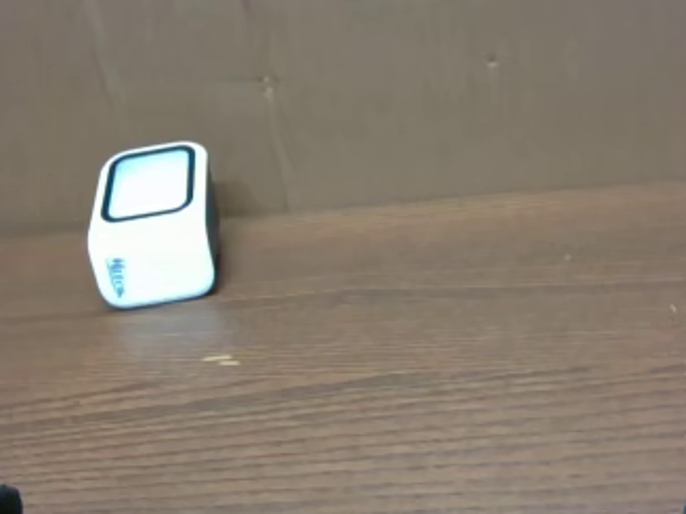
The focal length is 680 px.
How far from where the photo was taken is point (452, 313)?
0.45m

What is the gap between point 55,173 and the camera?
0.67 metres

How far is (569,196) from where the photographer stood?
0.59 metres

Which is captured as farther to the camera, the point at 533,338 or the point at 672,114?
the point at 672,114

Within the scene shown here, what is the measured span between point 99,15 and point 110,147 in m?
0.12

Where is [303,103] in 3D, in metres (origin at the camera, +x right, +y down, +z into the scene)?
(-0.035, -0.135, 0.605)

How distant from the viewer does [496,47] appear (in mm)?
559

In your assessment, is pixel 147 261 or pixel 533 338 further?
pixel 147 261

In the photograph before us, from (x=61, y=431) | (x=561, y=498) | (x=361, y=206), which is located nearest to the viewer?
(x=561, y=498)

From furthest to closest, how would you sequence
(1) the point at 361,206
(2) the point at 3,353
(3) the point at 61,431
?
1. (1) the point at 361,206
2. (2) the point at 3,353
3. (3) the point at 61,431

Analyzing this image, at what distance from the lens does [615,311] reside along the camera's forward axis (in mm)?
429

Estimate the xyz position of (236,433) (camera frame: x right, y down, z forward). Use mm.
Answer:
(-60, 98, 377)

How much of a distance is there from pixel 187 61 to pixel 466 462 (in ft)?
1.41

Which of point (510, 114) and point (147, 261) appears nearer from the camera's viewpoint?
point (147, 261)

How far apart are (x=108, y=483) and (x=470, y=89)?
0.41 meters

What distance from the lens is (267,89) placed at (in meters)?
0.60

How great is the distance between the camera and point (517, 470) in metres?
0.32

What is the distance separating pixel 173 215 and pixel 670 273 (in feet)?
1.17

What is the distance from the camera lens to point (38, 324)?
0.53 m

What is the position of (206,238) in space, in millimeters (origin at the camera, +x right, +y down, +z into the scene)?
(-101, -14, 507)

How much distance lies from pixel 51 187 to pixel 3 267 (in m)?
0.10

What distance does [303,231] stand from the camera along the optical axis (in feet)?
1.99

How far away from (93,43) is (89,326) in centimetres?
26.1
